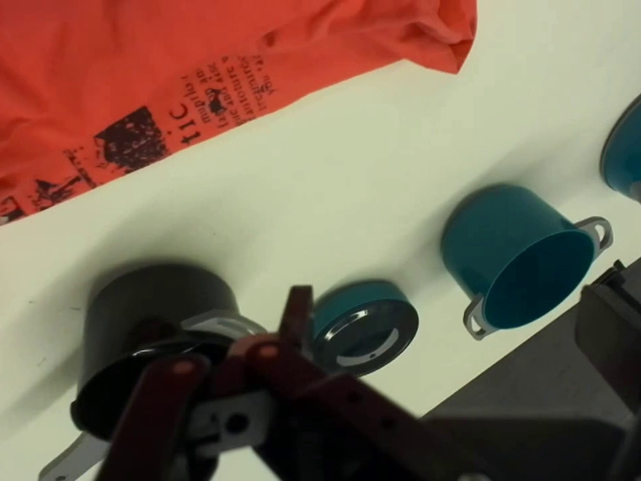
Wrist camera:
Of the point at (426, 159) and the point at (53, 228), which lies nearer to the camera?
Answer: point at (53, 228)
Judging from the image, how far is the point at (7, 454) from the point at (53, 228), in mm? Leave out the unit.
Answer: 244
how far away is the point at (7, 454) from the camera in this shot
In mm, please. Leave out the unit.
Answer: 437
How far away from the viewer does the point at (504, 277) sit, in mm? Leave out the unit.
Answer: 456
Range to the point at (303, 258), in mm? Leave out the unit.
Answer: 414
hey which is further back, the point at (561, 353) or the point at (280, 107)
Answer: point at (561, 353)
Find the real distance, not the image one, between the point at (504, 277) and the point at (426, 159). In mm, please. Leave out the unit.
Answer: 148
